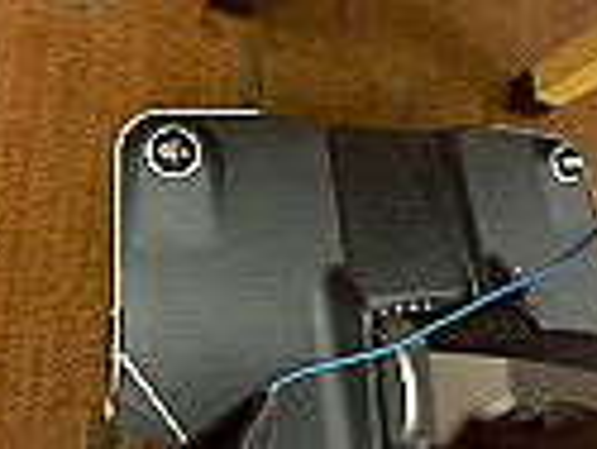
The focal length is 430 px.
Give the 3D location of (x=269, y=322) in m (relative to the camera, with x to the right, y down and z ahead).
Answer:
(-0.028, 0.098, 0.436)

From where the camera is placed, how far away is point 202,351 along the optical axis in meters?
0.417

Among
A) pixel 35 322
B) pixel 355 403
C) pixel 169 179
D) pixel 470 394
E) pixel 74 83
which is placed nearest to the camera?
pixel 470 394

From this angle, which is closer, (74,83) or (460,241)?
(460,241)

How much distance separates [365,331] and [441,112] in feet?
2.177

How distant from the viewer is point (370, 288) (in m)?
0.503

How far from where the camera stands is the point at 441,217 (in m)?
0.570

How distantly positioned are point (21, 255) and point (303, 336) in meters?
0.470

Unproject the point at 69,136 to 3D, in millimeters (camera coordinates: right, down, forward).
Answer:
(-355, -138, 706)

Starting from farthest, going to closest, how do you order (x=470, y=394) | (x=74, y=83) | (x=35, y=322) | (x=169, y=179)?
(x=74, y=83) > (x=35, y=322) > (x=169, y=179) > (x=470, y=394)

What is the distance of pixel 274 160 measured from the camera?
49.4cm

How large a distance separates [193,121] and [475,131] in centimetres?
37.6

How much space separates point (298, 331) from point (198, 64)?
1.797 feet

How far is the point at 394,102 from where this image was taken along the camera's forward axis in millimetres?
888

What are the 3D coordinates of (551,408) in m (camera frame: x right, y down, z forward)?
(0.155, 0.113, 0.254)

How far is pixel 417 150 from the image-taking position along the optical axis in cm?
60.3

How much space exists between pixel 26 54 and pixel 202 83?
263 millimetres

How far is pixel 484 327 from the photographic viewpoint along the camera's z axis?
399 millimetres

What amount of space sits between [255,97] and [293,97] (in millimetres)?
73

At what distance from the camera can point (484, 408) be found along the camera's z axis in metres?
0.307

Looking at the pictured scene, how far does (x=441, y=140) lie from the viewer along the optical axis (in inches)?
23.41

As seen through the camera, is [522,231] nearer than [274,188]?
No

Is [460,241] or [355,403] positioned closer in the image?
[355,403]
